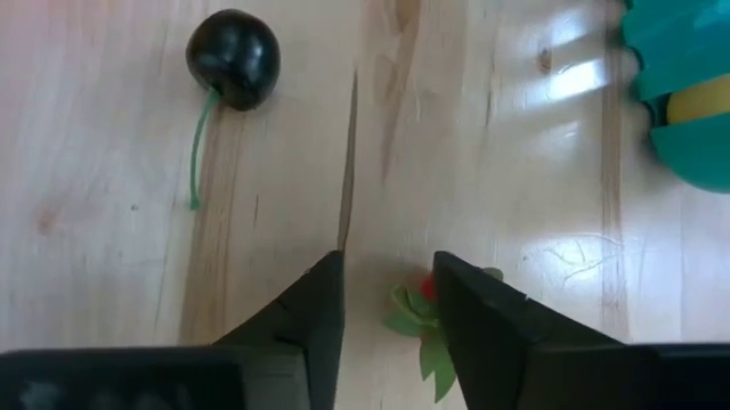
Tell me the depth offset from the spot at (61, 148) to the spot at (461, 205). Answer in a sentence.
Answer: Behind the spot at (61, 148), at a greater camera distance, sits the spot at (461, 205), by 4.3 centimeters.
Tell me the depth offset from the spot at (467, 388) to the spot at (667, 186). Answer in a sentence.
Answer: Behind the spot at (467, 388), at a greater camera distance, sits the spot at (667, 186), by 10.3 centimeters.
Tell me the depth offset from the spot at (80, 293) to the spot at (347, 242). Answer in a sentence.
Answer: Behind the spot at (80, 293), at a greater camera distance, sits the spot at (347, 242), by 2.7 centimeters.
What is the depth value of the green stem near (197, 150)? Answer in a sentence.
Answer: The green stem near (197, 150) is at a depth of 10.9 centimeters.
So how far away from us is the spot at (105, 75) in this picture? Answer in a sentence.
Answer: The depth at the spot at (105, 75) is 10.2 centimeters.
What's the 3D distance the spot at (667, 186) to the green stem near (197, 150)? Answer in a sentence.
Answer: The spot at (667, 186) and the green stem near (197, 150) are 21.7 centimeters apart.
